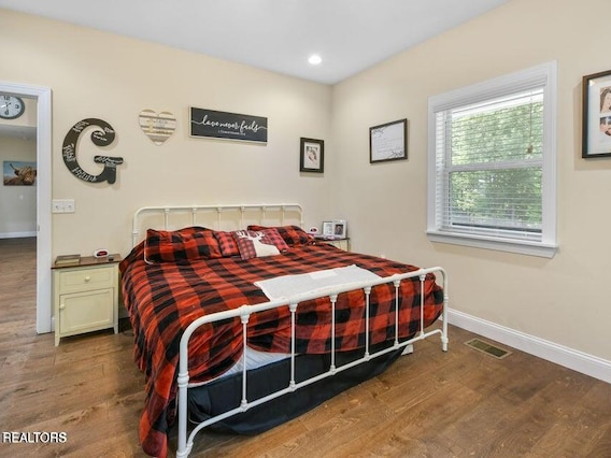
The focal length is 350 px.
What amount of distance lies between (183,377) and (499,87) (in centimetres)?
294

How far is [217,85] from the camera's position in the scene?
3.69 metres

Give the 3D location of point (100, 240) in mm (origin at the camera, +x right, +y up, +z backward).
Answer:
(-1879, -104, -3227)

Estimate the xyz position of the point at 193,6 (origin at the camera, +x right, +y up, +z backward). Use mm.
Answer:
(-874, 1733, -2720)

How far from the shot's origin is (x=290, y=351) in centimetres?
182

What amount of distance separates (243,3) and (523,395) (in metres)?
3.32

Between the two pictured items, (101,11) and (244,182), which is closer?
(101,11)

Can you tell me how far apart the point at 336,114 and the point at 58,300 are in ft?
11.6

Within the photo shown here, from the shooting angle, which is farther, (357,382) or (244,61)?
(244,61)

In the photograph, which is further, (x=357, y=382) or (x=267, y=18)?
(x=267, y=18)

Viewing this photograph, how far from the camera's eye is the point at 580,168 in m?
2.26

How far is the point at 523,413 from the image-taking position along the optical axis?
6.19ft

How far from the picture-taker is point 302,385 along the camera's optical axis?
1.84 m

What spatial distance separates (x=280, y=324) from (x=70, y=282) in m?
2.04

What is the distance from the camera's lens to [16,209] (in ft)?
28.9

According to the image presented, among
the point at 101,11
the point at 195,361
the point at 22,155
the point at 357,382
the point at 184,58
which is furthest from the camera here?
the point at 22,155

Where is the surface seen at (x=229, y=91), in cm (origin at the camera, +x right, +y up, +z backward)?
(-82, 148, -376)

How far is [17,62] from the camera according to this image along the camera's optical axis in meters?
2.87

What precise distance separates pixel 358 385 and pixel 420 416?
0.42 m

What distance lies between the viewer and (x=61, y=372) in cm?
238

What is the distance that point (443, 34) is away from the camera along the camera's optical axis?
3.08m

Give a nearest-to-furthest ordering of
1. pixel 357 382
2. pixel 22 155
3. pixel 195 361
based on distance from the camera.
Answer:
pixel 195 361
pixel 357 382
pixel 22 155

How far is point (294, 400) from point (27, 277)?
15.6 feet
